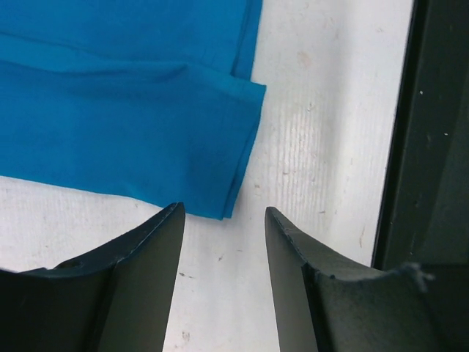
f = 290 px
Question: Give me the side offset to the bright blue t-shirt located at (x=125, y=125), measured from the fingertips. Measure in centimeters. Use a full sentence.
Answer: The lateral offset of the bright blue t-shirt located at (x=125, y=125) from the gripper fingertips is 6.7 cm to the left.

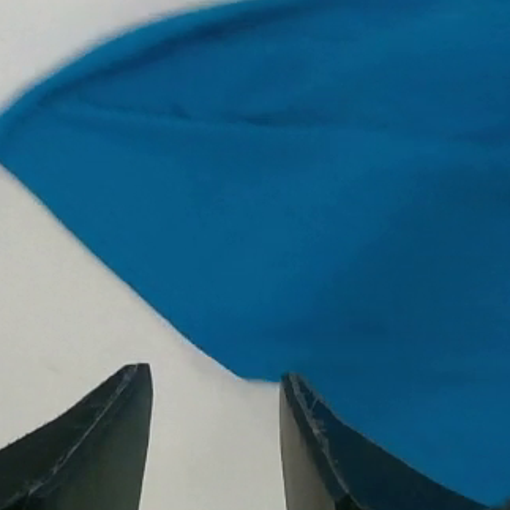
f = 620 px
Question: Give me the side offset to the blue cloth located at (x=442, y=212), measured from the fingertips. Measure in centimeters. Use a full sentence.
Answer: The lateral offset of the blue cloth located at (x=442, y=212) from the gripper fingertips is 10.7 cm to the right.

